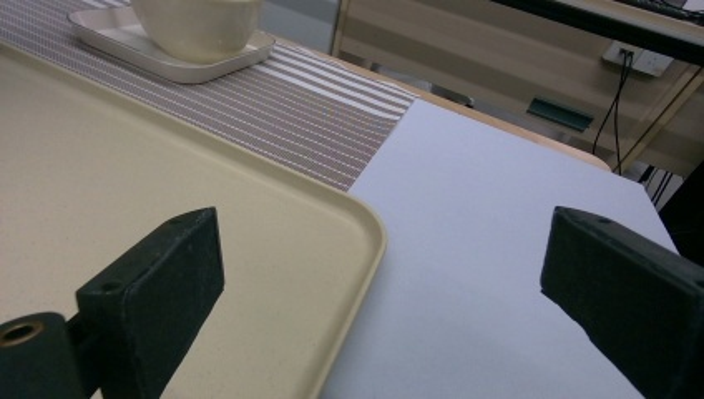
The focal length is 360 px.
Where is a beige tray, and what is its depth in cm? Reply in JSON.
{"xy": [108, 167], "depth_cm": 20.7}
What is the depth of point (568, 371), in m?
0.174
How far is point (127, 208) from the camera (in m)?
0.187
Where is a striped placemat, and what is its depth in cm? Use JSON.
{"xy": [306, 112], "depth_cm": 32.2}
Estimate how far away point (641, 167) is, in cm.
133.3
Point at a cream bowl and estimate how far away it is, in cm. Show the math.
Pixel: (201, 29)
Edge pixels: (145, 31), (253, 31)
Size in pixels = 253 - 145 = 108 px
Physical size ≈ 9.4 cm
Depth = focal length × physical size / size in pixels = 360 × 9.4 / 108 = 31.3 cm
